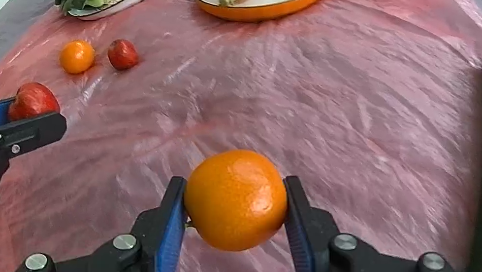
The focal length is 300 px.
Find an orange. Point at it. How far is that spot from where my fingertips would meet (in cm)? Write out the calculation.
Where the fingertips would meet: at (236, 189), depth ~ 12.9 cm
Orange: at (236, 199), depth ~ 9.8 cm
Forward = object depth - fingertip depth = 9.8 - 12.9 = -3.1 cm
Right of the fingertips ~ 0.0 cm
Down from the fingertips ~ -0.5 cm
Straight-line distance = sqrt(forward**2 + right**2 + down**2) = sqrt((-3.1)**2 + 0.0**2 + (-0.5)**2) = 3.1 cm
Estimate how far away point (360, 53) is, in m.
0.244
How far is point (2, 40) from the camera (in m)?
0.425
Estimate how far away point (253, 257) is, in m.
0.156
